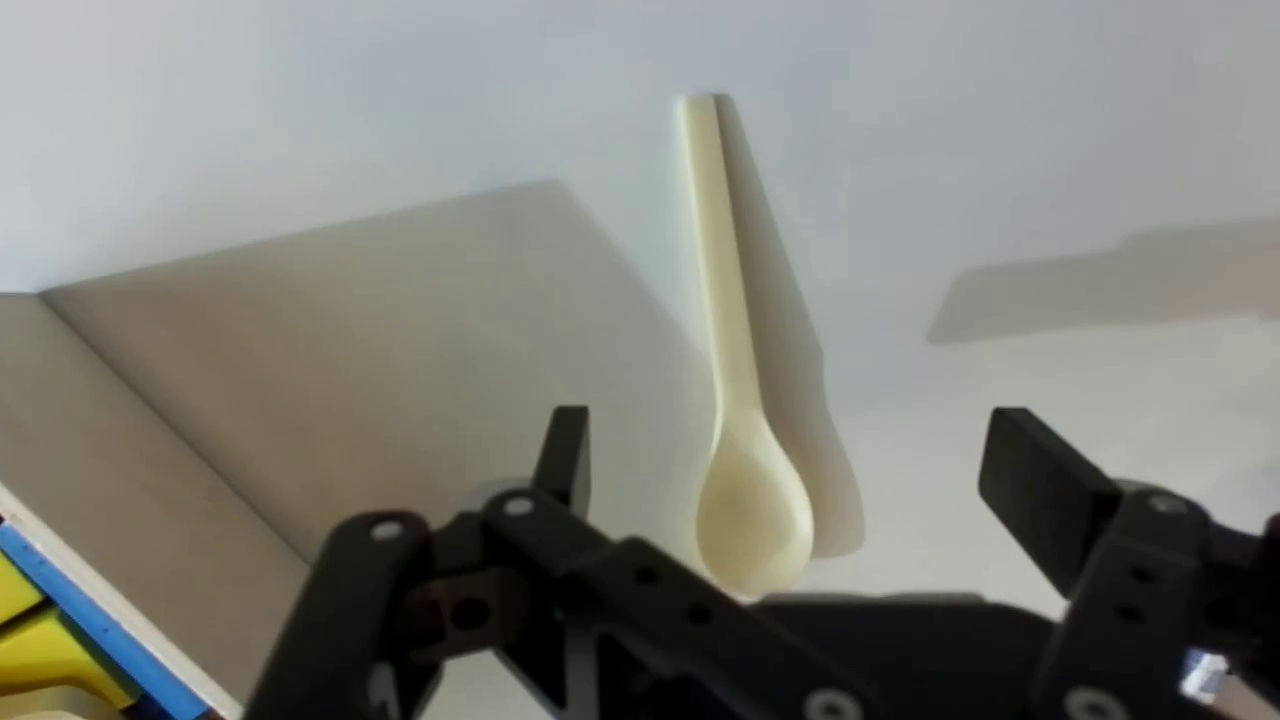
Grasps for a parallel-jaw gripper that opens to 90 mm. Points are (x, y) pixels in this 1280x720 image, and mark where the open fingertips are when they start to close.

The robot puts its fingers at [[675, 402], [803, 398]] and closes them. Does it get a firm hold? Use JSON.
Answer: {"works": true}

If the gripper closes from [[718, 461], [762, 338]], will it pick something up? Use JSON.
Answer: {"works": false, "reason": "slips"}

